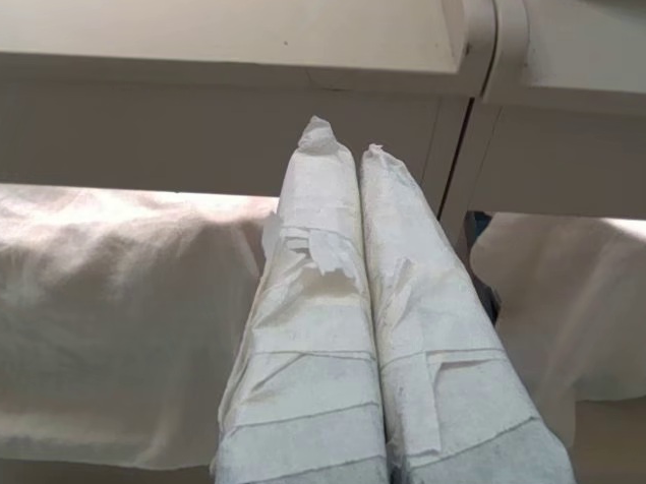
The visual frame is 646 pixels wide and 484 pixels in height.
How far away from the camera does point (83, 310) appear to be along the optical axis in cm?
64.8

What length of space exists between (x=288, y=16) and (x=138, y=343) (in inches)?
16.53

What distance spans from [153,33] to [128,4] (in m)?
0.031

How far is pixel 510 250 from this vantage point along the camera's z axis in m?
0.703

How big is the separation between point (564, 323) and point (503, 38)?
437mm

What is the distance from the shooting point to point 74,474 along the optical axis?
77.0 cm

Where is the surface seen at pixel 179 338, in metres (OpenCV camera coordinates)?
(-0.142, 0.095, 0.654)

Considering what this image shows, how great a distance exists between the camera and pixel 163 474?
75.5 centimetres

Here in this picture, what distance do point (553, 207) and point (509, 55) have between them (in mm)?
128

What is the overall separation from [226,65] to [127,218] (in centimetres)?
35.1

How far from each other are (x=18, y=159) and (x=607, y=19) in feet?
1.123

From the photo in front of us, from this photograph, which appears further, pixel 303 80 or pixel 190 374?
pixel 190 374

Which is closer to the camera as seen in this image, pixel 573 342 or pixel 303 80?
pixel 303 80

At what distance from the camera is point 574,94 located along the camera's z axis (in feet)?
1.083

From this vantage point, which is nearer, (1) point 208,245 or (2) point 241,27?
(2) point 241,27

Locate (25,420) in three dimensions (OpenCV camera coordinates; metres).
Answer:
(-0.316, 0.190, 0.696)

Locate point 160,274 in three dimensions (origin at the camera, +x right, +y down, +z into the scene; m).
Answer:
(-0.156, 0.031, 0.627)

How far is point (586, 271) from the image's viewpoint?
646 mm

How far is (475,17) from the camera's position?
1.015 feet

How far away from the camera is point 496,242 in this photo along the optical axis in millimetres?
706

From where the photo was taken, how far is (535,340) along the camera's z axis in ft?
2.322
